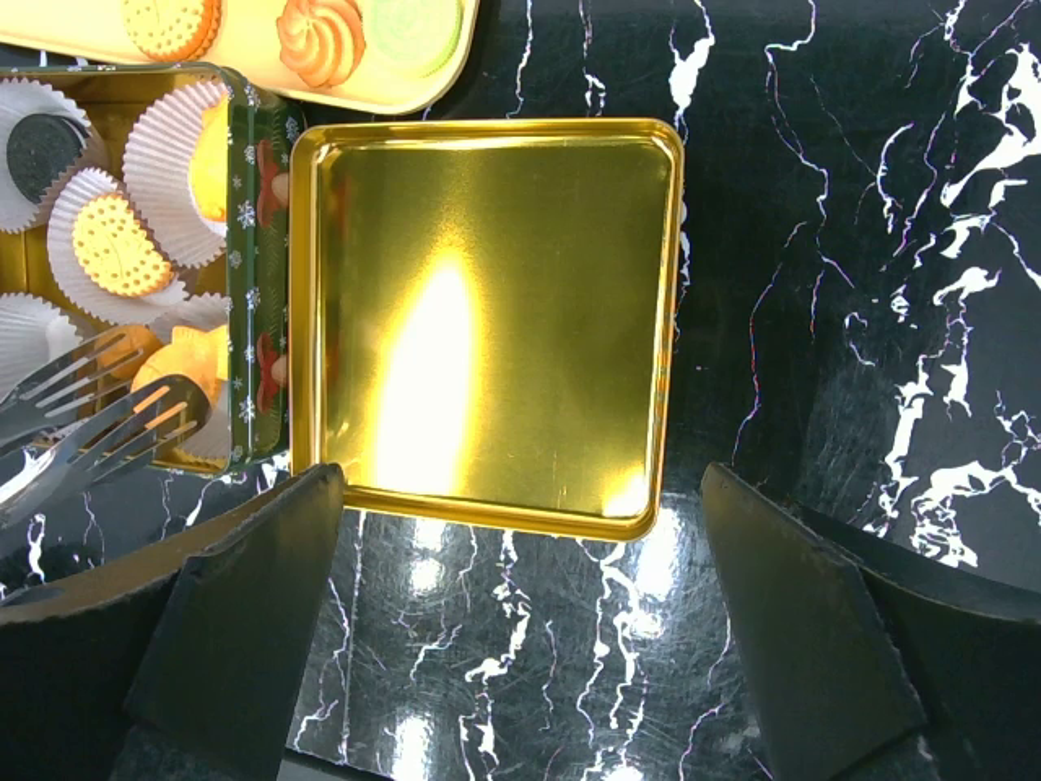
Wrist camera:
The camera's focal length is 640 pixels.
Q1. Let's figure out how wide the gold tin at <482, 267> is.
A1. approximately 6.8 inches

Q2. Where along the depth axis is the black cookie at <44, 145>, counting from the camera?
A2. approximately 12.2 inches

